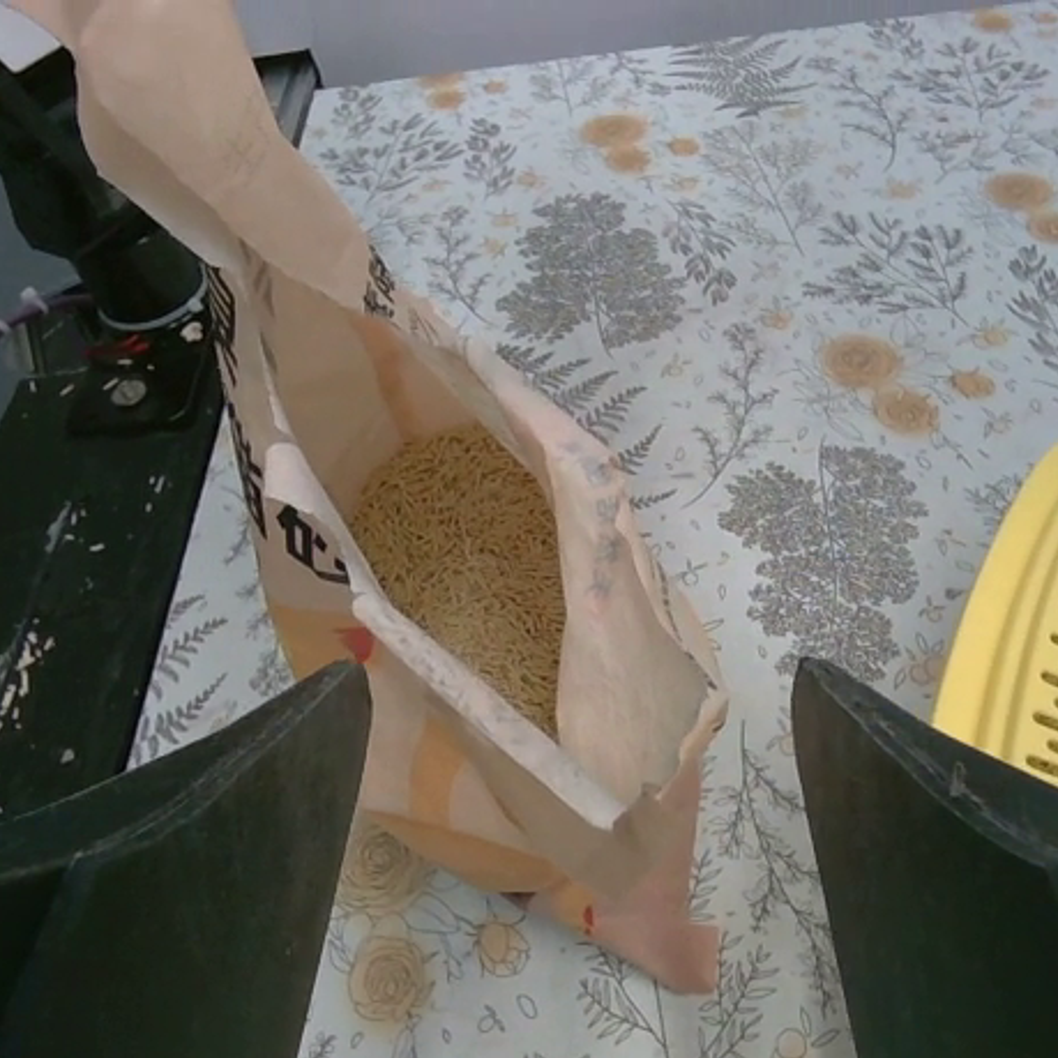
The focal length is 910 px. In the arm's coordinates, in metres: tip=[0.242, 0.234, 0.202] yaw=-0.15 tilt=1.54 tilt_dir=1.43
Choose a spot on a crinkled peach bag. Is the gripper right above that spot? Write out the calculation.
Crinkled peach bag: pixel (641, 690)
Where the gripper would land: (582, 690)
Error right in the image ≈ 0.010 m
Error up in the image ≈ -0.001 m
Image right, in the arm's axes = (cos(yaw), sin(yaw)) = (cos(-0.15), sin(-0.15)) = (0.989, -0.149)
Image up, in the arm's axes = (-sin(yaw), cos(yaw)) = (0.149, 0.989)
Move = error right · image right + error up · image up = 0.010 · (0.989, -0.149) + (-0.001) · (0.149, 0.989) = (0.010, -0.002) m
Target = tip + move = (0.242, 0.234) + (0.010, -0.002) = (0.252, 0.232) m
Distance to move = √(0.010² + (-0.002)²) = 0.010 m
Lined up (within 0.02 m)? 0.010 < 0.02, so yes
